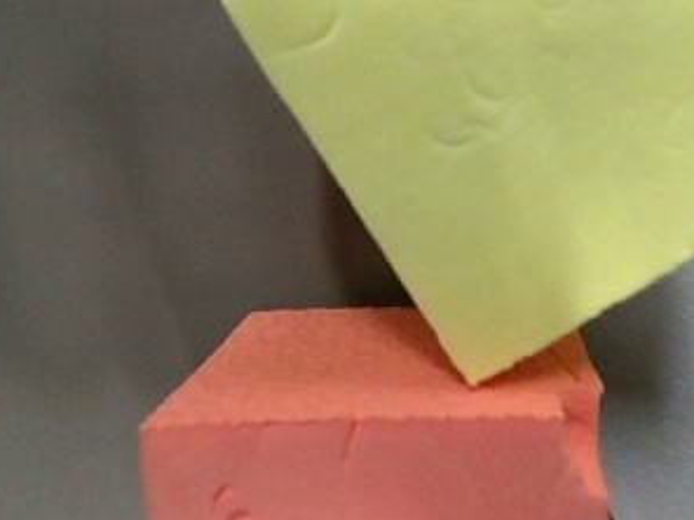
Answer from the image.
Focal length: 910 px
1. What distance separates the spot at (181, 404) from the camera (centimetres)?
11.8 centimetres
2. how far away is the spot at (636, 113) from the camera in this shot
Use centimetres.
10.4 centimetres
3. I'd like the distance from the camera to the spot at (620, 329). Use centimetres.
16.9 centimetres
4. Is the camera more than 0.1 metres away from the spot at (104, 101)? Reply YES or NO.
YES
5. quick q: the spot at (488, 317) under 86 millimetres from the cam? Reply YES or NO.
NO
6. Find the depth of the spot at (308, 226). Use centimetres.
17.7 centimetres
